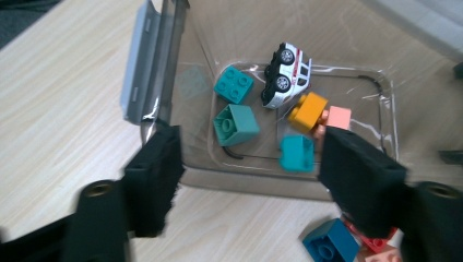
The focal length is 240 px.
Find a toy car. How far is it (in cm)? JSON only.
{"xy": [286, 73], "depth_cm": 22.4}
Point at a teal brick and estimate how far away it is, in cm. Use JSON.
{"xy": [237, 128], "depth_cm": 22.8}
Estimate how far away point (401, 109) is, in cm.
25.7
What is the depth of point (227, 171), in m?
0.13
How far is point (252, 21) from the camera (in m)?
0.29
